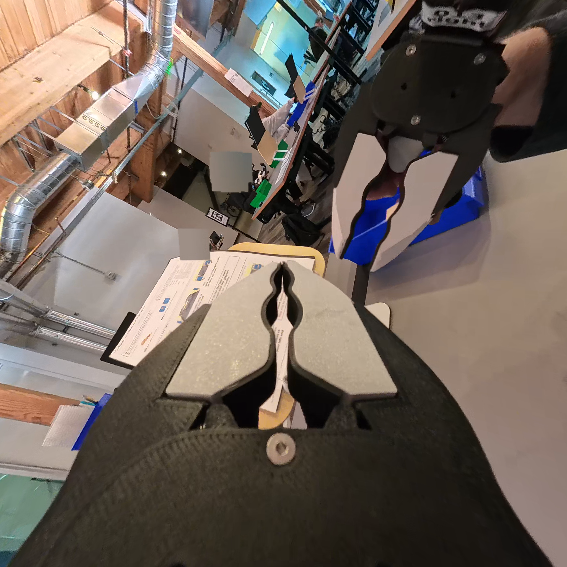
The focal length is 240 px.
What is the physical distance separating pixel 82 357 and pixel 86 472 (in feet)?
15.05

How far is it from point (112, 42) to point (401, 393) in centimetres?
475.4

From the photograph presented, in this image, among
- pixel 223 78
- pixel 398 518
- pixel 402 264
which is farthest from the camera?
pixel 223 78

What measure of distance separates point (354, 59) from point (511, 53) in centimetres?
673.5

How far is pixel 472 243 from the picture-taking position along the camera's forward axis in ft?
1.30

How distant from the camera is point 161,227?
15.033 ft

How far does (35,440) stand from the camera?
8.918 ft

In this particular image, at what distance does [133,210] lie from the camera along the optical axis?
4.41 meters

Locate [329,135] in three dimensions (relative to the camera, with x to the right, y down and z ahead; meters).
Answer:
(0.734, -2.367, 3.802)

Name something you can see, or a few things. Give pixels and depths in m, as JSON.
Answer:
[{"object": "tan clipboard-like board", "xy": [317, 260], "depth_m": 0.480}, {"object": "printed instruction sheet", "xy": [190, 294], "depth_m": 0.522}]

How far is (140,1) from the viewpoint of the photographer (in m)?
3.24

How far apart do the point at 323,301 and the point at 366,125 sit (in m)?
0.15

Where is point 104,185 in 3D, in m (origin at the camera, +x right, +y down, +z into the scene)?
(-3.064, -1.682, 4.063)

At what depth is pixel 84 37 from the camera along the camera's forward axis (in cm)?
282.1

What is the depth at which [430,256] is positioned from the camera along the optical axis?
1.494 ft

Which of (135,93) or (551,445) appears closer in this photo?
(551,445)

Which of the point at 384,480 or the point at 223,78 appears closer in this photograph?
the point at 384,480

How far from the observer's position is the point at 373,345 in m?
0.08
